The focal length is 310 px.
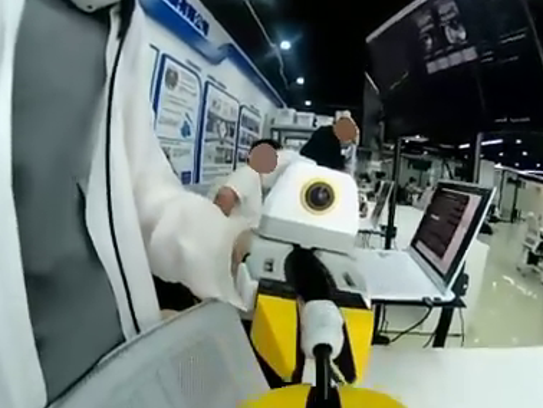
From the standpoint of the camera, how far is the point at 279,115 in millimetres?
4751

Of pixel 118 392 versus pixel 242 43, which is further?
pixel 242 43

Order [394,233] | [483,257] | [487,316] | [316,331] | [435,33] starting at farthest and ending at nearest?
[487,316] > [483,257] > [394,233] > [435,33] > [316,331]

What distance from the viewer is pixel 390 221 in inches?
55.87

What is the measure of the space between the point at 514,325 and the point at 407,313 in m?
1.234

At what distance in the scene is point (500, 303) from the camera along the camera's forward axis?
2294 millimetres

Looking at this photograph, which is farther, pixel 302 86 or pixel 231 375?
pixel 302 86

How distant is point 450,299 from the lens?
508 millimetres

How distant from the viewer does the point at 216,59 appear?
8.871 ft

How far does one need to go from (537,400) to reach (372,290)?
435 millimetres

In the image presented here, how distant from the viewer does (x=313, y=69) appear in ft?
14.415

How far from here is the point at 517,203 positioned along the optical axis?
13.787 ft

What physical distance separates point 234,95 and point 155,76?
149.6 centimetres

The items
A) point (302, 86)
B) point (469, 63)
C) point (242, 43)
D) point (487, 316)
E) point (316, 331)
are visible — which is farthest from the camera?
point (302, 86)

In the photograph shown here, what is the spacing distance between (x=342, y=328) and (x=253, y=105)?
4090 millimetres

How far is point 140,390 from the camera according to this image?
0.685ft

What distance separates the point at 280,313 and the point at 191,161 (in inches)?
100.15

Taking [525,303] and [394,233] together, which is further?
[525,303]

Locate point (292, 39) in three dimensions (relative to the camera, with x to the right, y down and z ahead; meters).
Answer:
(0.177, -2.216, 3.642)

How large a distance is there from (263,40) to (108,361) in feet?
13.318

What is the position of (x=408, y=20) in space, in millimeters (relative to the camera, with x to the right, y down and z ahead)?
(309, -479, 606)

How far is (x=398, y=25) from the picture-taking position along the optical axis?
0.654m

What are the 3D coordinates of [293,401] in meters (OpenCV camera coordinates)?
(0.005, 0.064, 0.084)
